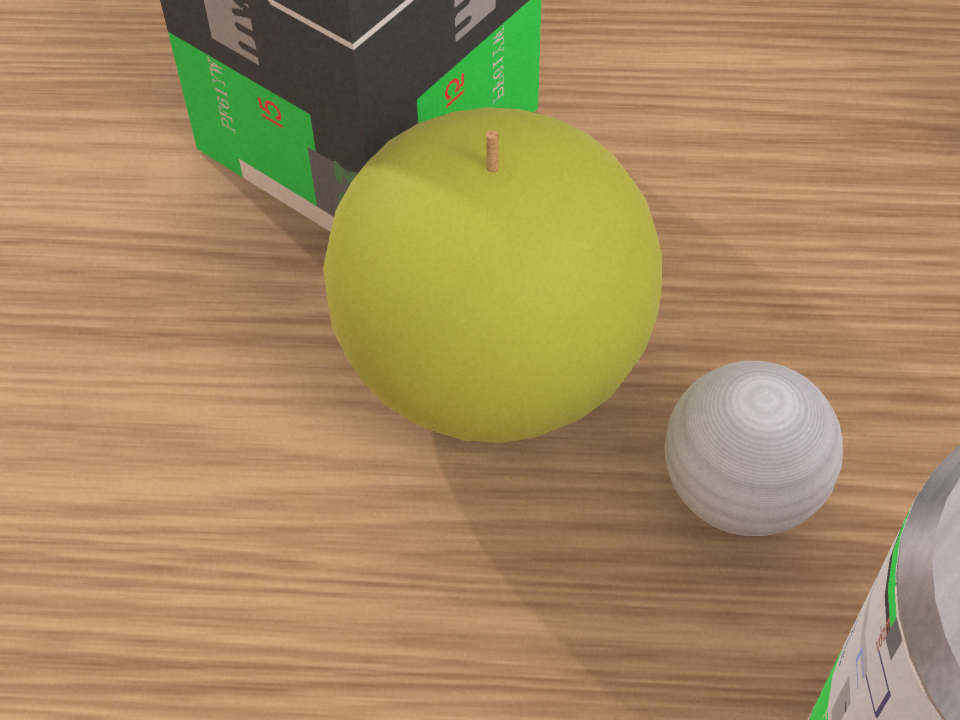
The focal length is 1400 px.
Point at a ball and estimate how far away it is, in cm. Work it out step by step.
Location: (753, 448)
Edge pixels: (664, 448), (842, 448)
Apparent size = 842 - 664 = 178 px
Actual size ≈ 3.9 cm
Depth = focal length × actual size / apparent size = 1400 × 3.9 / 178 = 30.7 cm
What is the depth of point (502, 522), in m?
0.331
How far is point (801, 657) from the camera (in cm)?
31.1
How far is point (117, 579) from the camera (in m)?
0.324
